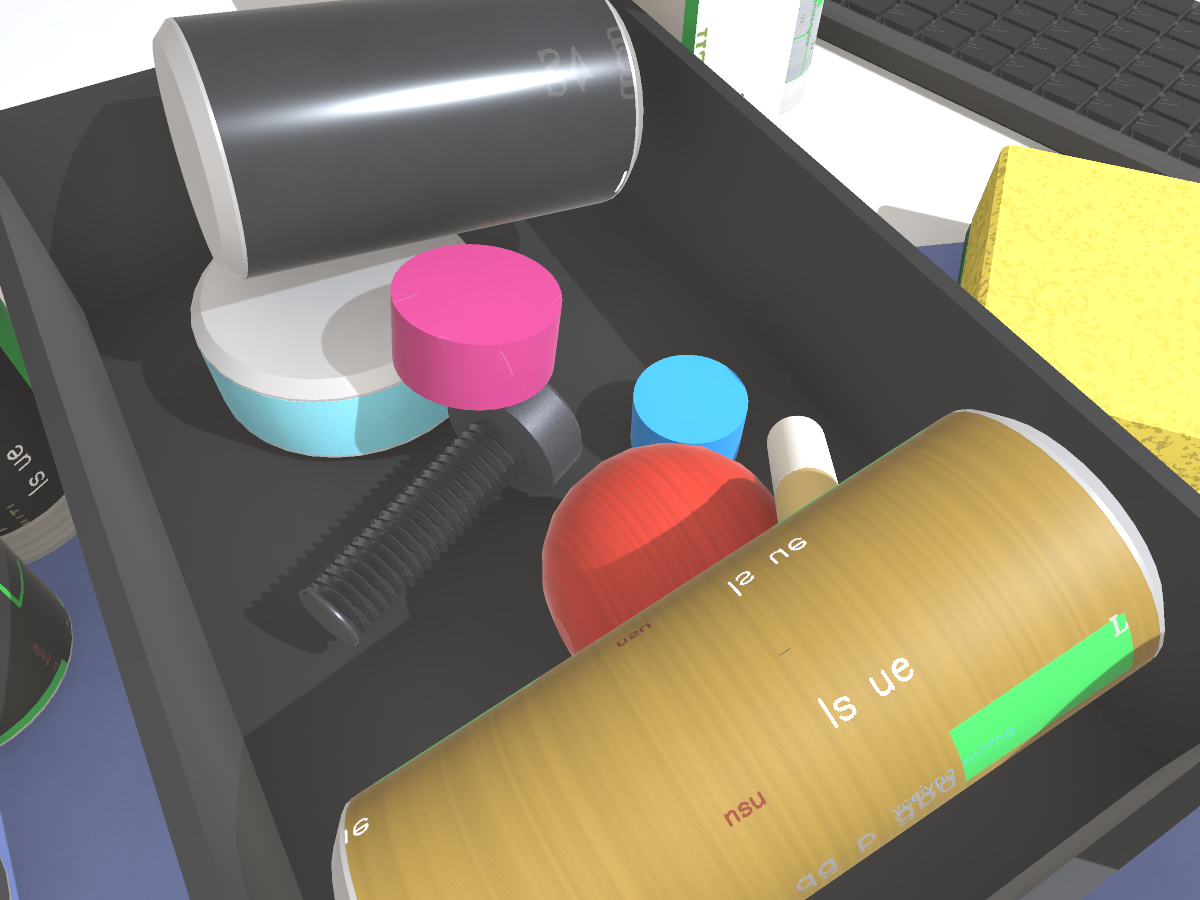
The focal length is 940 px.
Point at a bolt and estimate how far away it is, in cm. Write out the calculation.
Location: (444, 507)
Endpoints: (304, 604), (561, 397)
Span in pixels = sqrt((561 - 304)^2 + (604 - 397)^2) = 330 px
True span: about 8.4 cm
Depth = focal length * true span / span in pixels = 940 * 8.4 / 330 = 23.9 cm
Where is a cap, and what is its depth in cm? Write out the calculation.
Location: (474, 326)
Endpoints: (391, 327), (558, 327)
Span in pixels = 558 - 391 = 167 px
True span: about 4.2 cm
Depth = focal length * true span / span in pixels = 940 * 4.2 / 167 = 23.6 cm
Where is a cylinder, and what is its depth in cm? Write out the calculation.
Location: (689, 405)
Endpoints: (633, 397), (746, 411)
Span in pixels = sqrt((746 - 633)^2 + (411 - 397)^2) = 114 px
True span: about 3.3 cm
Depth = focal length * true span / span in pixels = 940 * 3.3 / 114 = 27.2 cm
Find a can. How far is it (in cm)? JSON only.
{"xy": [393, 121], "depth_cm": 23.6}
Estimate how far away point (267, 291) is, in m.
0.276
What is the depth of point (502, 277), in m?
0.249
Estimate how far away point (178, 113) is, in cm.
23.6
